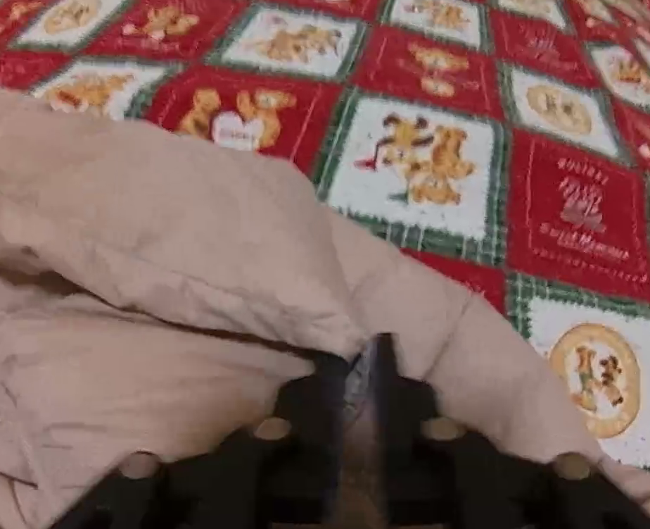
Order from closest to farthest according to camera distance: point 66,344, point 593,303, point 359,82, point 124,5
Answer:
point 66,344, point 593,303, point 359,82, point 124,5

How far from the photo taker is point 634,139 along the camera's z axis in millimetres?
235

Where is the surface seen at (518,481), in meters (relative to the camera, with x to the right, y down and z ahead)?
(0.035, 0.041, 0.067)

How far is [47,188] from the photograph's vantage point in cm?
12.7

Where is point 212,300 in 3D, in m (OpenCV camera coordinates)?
(-0.032, 0.010, 0.118)

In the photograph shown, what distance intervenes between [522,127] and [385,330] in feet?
0.541

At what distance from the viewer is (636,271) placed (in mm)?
179

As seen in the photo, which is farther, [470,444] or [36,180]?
[36,180]

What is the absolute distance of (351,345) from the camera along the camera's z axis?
11.8 centimetres

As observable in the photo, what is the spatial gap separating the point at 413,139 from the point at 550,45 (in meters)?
0.207

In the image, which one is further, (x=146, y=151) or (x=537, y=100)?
(x=537, y=100)

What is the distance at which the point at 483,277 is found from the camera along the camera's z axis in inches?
6.82

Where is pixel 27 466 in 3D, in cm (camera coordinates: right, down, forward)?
(-9.6, 6.6, 10.3)

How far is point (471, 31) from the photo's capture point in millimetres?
284

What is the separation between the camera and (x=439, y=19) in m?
0.288

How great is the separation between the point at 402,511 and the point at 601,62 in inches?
15.10

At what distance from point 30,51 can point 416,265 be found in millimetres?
302

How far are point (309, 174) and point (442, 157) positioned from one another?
0.067 meters

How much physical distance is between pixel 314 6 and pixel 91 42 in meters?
0.162

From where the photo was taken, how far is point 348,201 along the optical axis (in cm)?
18.6

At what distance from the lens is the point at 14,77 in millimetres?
214

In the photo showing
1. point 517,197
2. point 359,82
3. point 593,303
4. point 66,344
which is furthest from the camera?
point 359,82
